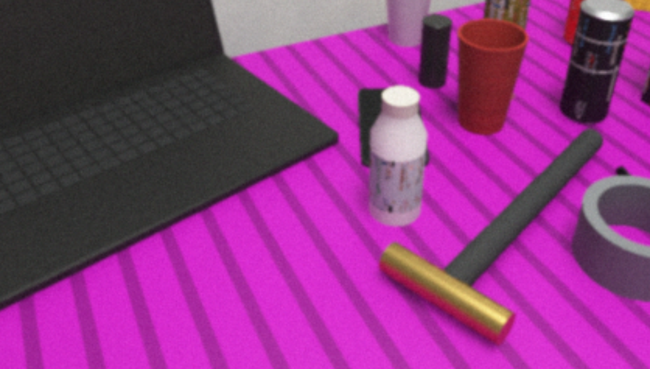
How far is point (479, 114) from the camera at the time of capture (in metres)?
0.67

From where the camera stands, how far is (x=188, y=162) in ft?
2.13

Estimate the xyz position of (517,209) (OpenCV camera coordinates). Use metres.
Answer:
(0.167, 0.021, 0.564)

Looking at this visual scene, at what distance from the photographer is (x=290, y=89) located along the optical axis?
772mm

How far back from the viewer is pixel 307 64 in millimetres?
817

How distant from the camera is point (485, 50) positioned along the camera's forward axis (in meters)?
0.62

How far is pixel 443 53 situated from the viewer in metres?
0.74

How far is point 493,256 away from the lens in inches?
21.03

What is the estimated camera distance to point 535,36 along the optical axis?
86.8cm

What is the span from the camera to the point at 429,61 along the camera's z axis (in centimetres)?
74.5

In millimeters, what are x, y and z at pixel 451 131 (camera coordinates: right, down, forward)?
(138, -57, 700)
